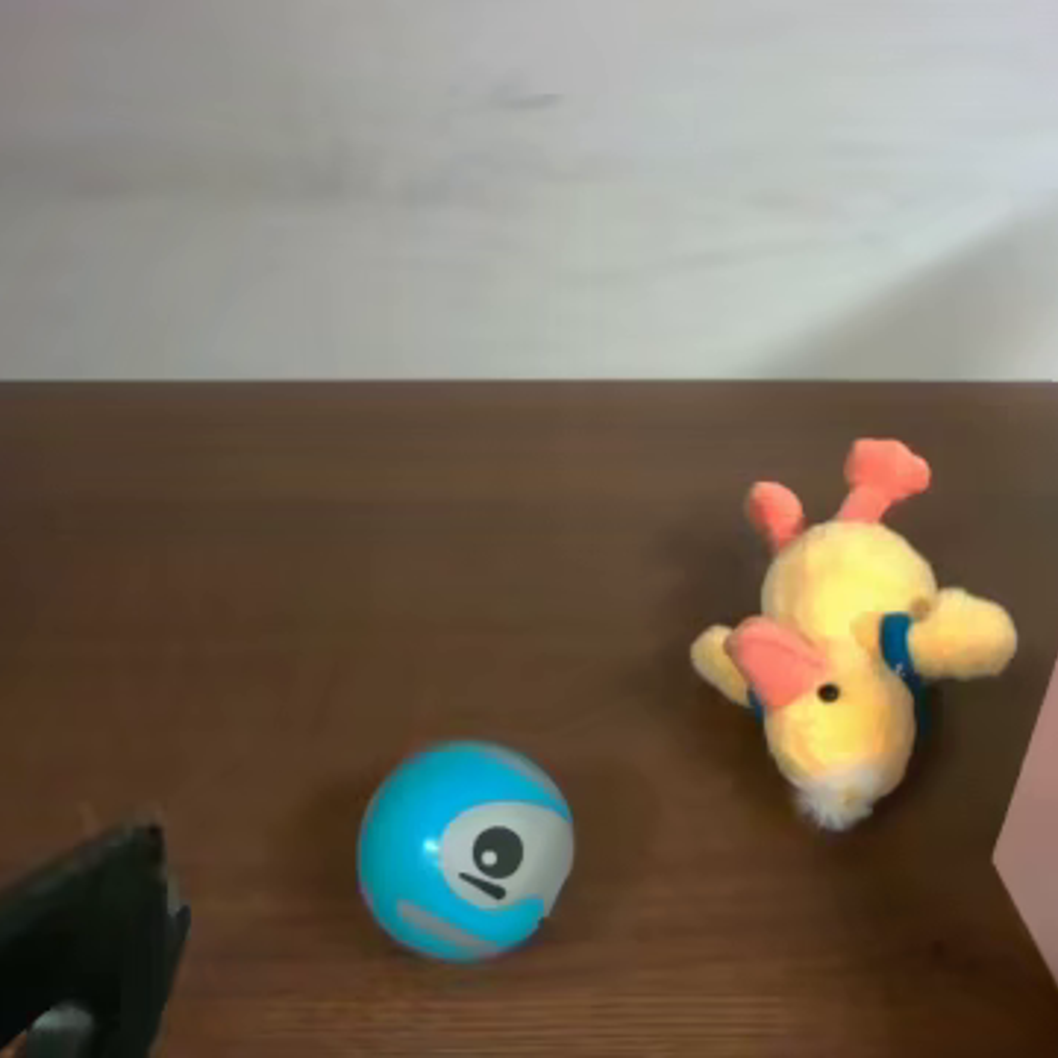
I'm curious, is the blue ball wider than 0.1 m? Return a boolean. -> false
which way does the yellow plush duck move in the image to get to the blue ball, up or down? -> down
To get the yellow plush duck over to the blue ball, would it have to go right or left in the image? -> left
